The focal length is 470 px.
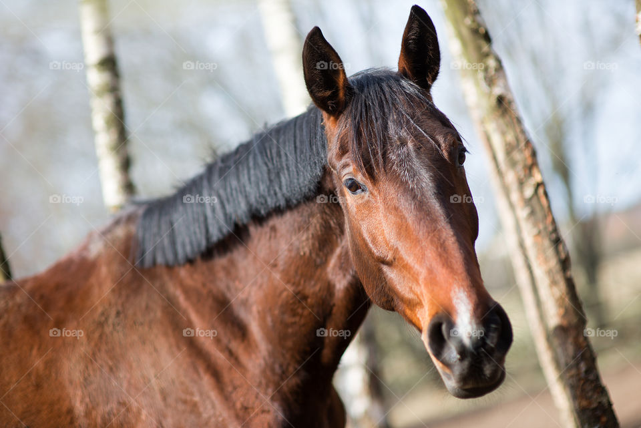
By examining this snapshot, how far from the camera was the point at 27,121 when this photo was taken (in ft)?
41.8

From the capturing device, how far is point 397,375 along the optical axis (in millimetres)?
12641

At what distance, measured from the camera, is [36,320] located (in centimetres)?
291

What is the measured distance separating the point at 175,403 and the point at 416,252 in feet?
5.20

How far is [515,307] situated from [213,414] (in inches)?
532

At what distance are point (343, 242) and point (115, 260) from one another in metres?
1.49

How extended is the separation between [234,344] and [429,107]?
1.71m

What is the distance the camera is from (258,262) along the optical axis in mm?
2783

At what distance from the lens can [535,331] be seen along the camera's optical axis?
4254 mm

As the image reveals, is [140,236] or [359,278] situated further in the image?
[140,236]

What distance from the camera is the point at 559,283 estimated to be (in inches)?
138

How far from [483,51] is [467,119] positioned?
1022 cm

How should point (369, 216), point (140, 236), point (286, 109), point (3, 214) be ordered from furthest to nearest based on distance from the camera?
point (3, 214)
point (286, 109)
point (140, 236)
point (369, 216)

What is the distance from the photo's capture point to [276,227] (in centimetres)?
277

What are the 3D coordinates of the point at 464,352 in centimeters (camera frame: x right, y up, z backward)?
(57, -55, -187)

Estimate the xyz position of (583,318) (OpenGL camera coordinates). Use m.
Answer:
(1.94, -0.77, -3.50)

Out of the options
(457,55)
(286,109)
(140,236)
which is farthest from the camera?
(286,109)

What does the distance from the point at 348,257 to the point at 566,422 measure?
2585 millimetres

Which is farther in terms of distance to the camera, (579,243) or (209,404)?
(579,243)

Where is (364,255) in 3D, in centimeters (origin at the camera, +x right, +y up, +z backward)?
(22, -21, -240)

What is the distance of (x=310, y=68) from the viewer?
254 cm

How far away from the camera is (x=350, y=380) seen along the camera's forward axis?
6.32 meters

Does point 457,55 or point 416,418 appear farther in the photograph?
point 416,418
